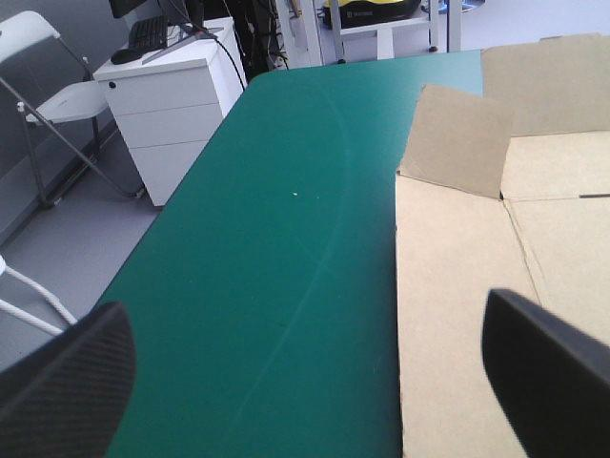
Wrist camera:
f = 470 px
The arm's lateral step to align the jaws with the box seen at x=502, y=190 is 18.5 centimetres to the right.
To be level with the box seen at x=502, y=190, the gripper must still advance 30.6 centimetres.
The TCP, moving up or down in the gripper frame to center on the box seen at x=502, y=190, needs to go 6.8 centimetres down.
